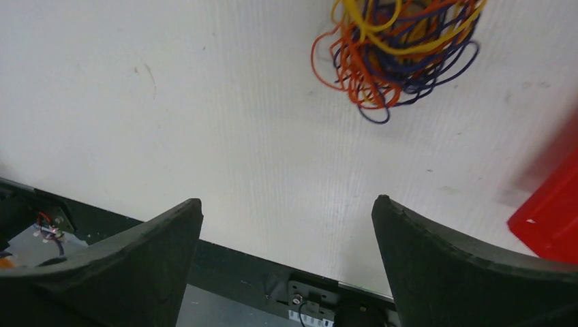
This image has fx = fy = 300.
Please tell me whether the white table at x=204, y=116 or the surface at x=30, y=121 is farther from the camera. -> the surface at x=30, y=121
How far off is the surface at x=71, y=46 from whoever took this picture? Report lengths in cm. -> 30.1cm
Is the surface at x=502, y=166 nearer the camera than the surface at x=97, y=163 is? -> yes
Which has the larger distance to the camera, the surface at x=221, y=15 or the surface at x=101, y=135? -> the surface at x=101, y=135
the depth at the surface at x=311, y=87? Report lengths in cm. -> 23.9cm
